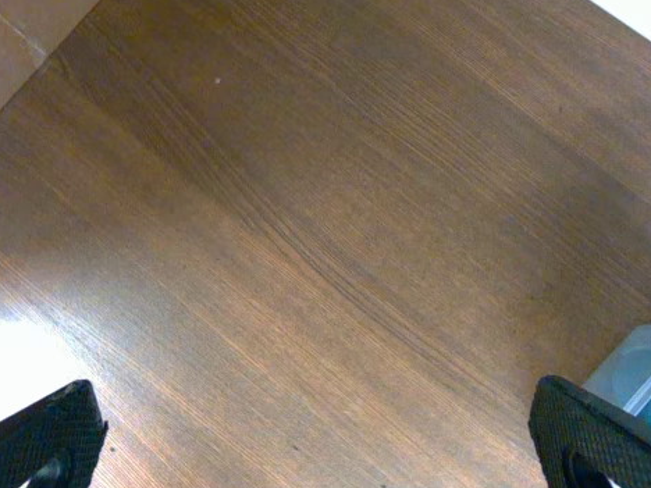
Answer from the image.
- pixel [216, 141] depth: 0.48 m.
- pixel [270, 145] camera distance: 0.47 m.
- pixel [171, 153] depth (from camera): 0.48 m.
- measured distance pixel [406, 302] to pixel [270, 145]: 0.21 m.
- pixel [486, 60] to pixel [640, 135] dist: 0.18 m.
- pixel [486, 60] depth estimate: 0.48 m.
